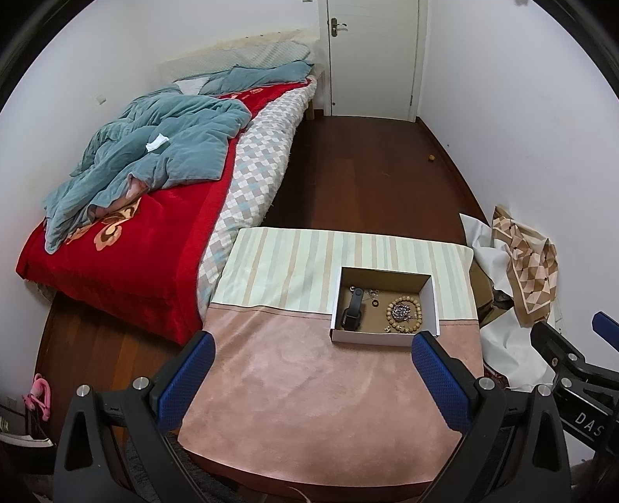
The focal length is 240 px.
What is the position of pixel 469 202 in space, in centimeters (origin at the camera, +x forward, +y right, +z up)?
(123.4, 99.3, 31.9)

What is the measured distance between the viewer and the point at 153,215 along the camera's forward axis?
22.48 inches

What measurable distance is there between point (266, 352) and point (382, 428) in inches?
9.74

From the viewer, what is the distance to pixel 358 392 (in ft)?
1.139

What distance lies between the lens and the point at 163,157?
2.099ft

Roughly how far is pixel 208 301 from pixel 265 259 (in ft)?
0.519

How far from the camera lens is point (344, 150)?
1647 mm

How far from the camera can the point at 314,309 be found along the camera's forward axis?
0.449 m

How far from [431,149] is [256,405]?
2.059 meters

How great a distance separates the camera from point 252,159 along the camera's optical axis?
0.749m

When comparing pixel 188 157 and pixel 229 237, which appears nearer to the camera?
pixel 229 237

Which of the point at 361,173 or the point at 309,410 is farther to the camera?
the point at 361,173

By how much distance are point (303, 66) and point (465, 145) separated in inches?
52.93

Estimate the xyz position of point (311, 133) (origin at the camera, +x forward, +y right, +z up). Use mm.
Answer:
(1857, 11, 999)

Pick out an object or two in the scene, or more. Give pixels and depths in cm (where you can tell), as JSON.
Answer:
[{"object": "wooden bead bracelet", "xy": [403, 311]}, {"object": "bed", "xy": [153, 196], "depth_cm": 64.2}, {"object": "white door", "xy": [372, 56]}, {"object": "black watch", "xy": [352, 310], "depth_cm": 39.3}, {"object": "shallow white cardboard box", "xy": [383, 339], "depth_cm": 36.5}, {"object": "cloth-covered table", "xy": [310, 388], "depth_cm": 35.8}]

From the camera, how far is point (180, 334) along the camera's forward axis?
54.9cm

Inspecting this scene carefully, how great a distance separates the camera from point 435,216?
1.199 m

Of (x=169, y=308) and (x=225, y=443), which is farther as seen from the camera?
(x=169, y=308)
